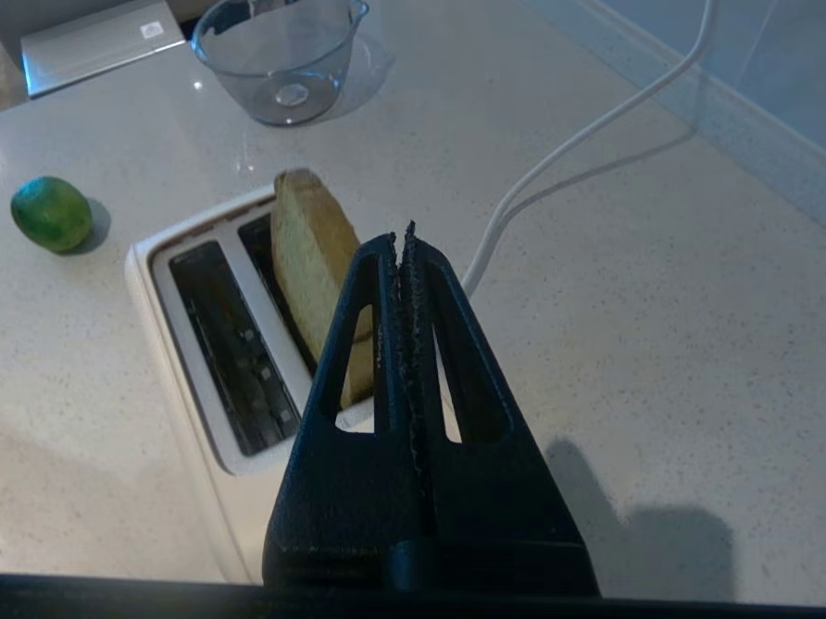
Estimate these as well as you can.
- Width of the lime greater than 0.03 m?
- Yes.
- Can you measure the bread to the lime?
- ~0.375 m.
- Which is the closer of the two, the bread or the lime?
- The bread.
